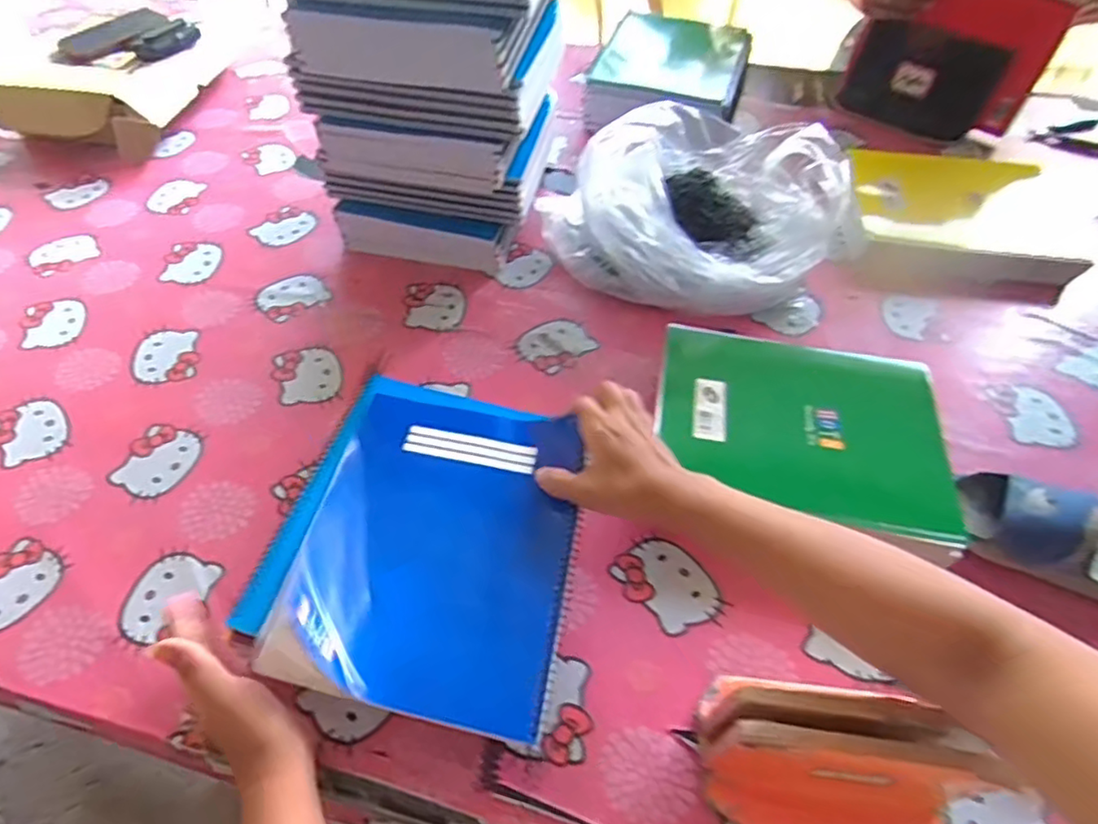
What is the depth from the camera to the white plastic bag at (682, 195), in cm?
74.8
